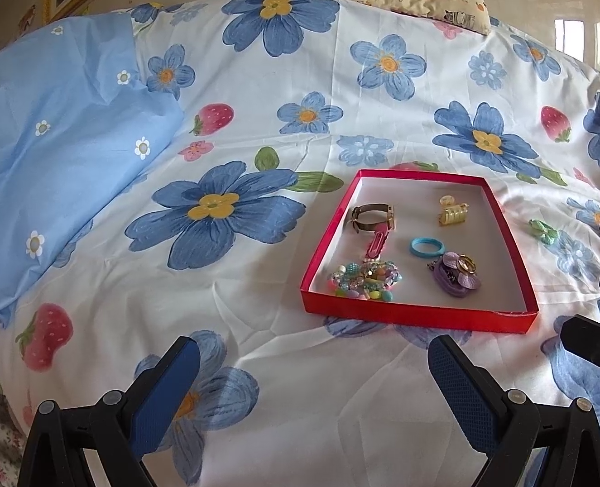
How much farther away does the shallow red tray near <413, 313> sit than the spot at pixel <386, 483> in m? A rough figure will do. Don't guess: give "none" if it isn't shown.
0.10 m

How far is the spot at pixel <385, 481> from the spot at pixel <382, 79> in m? A rough figure will do.
0.68 m

